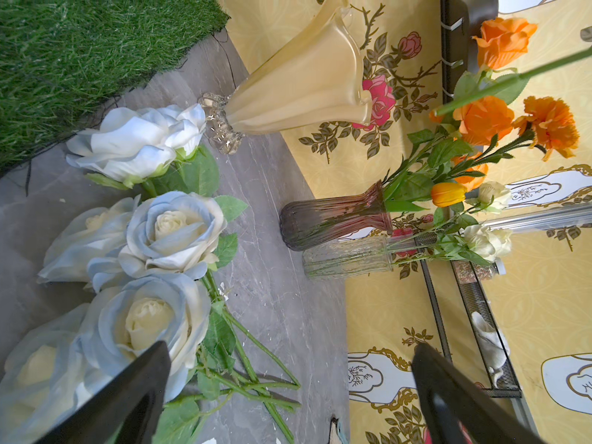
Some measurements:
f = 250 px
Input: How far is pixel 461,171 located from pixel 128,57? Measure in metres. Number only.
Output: 0.442
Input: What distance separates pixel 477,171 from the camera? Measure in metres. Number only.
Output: 0.381
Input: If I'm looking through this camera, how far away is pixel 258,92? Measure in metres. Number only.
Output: 0.323
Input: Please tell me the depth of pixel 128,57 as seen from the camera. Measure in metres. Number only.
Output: 0.245
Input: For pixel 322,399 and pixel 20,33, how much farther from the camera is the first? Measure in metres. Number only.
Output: 0.382
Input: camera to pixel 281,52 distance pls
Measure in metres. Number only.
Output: 0.307
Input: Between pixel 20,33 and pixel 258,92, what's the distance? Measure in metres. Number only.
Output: 0.217
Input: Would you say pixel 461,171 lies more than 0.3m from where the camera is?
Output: Yes
